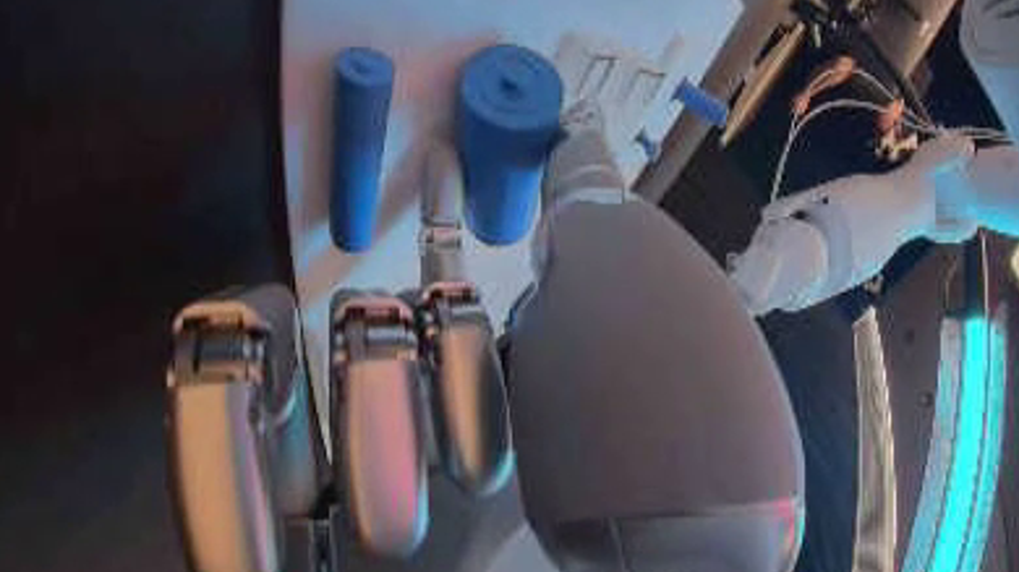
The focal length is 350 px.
- Estimate the actual length of the thinner blue cylinder.
a. 9.5 centimeters
b. 19.1 centimeters
c. 38.1 centimeters
d. 4.8 centimeters
- d
- Find the distance between the thinner blue cylinder and the camera.
a. 16.4 centimeters
b. 3.9 centimeters
c. 33.8 centimeters
d. 7.9 centimeters
- d
